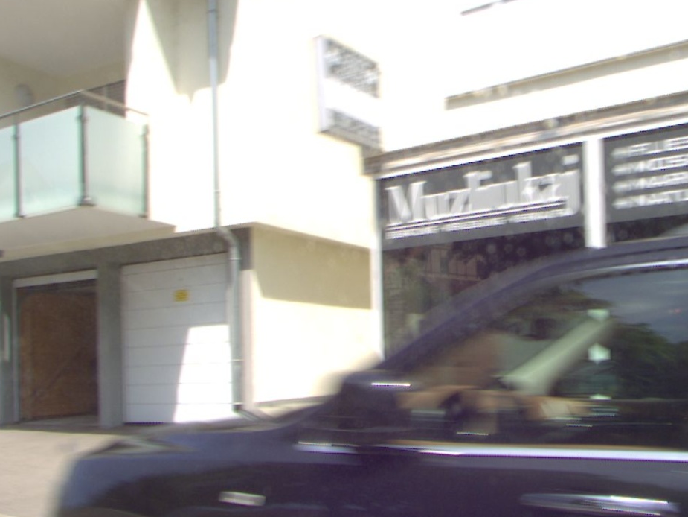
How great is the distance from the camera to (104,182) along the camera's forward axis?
9031 millimetres

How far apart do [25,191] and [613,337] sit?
817cm

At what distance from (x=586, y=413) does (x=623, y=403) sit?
19 centimetres

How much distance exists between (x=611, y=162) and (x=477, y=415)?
4.20m

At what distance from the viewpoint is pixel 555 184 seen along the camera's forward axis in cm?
614

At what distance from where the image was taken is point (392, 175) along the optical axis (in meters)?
7.23

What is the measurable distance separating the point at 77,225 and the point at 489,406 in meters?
8.53

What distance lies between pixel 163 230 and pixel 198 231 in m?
0.60

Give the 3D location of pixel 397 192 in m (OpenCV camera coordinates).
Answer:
(0.54, -0.60, 7.13)

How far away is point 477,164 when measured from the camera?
21.9 feet

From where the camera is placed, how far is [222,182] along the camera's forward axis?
9562 mm

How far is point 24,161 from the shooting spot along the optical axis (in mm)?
9551

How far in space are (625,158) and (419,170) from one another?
1.95 meters

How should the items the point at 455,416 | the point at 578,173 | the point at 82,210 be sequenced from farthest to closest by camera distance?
1. the point at 82,210
2. the point at 578,173
3. the point at 455,416

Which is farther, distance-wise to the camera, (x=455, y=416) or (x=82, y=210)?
(x=82, y=210)

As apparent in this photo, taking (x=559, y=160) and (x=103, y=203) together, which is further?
(x=103, y=203)

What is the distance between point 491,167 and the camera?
6.53m

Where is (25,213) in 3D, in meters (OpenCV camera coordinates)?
(-3.80, -0.49, 9.51)

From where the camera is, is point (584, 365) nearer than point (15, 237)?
Yes

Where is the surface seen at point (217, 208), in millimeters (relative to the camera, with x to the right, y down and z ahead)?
(-1532, -575, 9471)

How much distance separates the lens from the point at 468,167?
672 centimetres

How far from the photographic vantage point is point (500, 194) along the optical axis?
645cm

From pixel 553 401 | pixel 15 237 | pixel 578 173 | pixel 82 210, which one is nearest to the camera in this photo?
pixel 553 401
